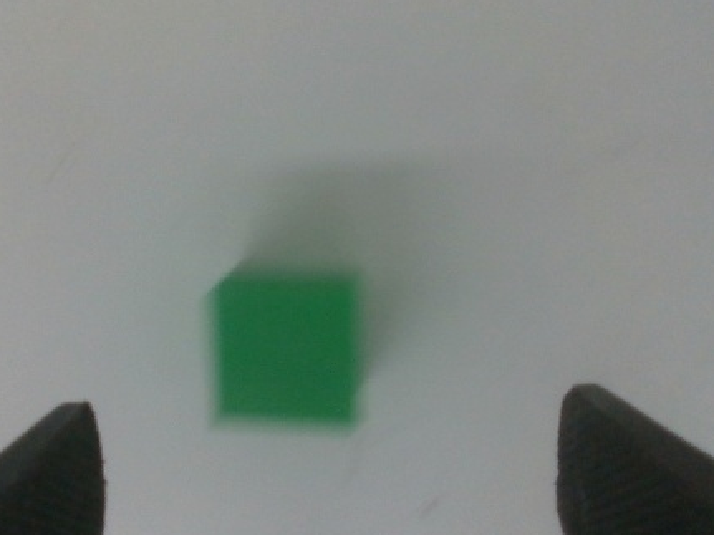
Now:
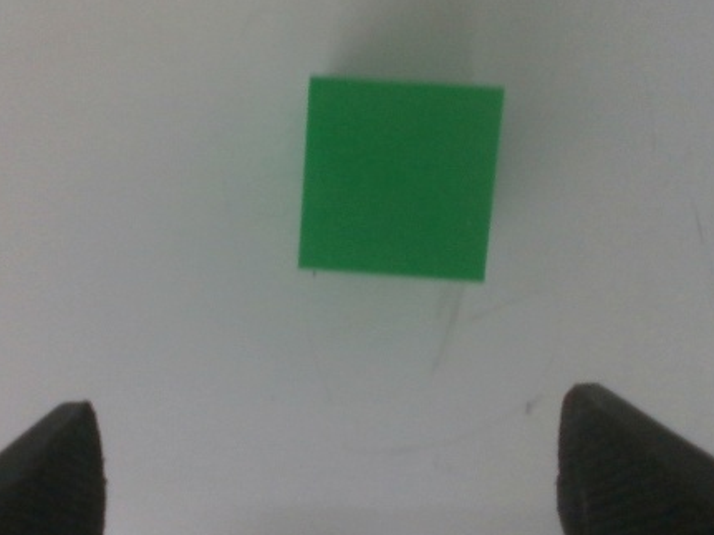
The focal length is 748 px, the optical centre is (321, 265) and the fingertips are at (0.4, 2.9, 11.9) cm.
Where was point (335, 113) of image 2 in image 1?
[240, 306]
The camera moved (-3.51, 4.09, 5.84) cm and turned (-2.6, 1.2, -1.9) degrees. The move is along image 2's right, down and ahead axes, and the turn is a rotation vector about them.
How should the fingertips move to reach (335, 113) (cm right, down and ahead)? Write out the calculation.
In image 1: (240, 306)
Lens distortion: small
Without the rotation = (240, 306) rotated by (2.6, -1.2, 1.9) degrees = (223, 269)
Parallax in y = 269 − 113 = 156 px
Pixels from centre = 269 − 265 = 4 px
Depth = (focal length × move down − pixels from centre × move ahead) / parallax = (748 × 4.09 − 4 × 5.84) / 156 = (3059.32 − 23.36) / 156 = 3035.96 / 156 = 19.5 cm
Right of the camera = (x − centre x) × depth / focal length = (335 − 321) × 19.5 / 748 = 0.4 cm
Down from the camera = (y − centre y) × depth / focal length = (113 − 265) × 19.5 / 748 = -4.0 cm
From the fingertips = (right, down, depth) − fingertips = (0.4, -4.0, 19.5) − (0.4, 2.9, 11.9) = (0.0, -6.9, 7.6) cm
Is that point where the fingertips would close? no
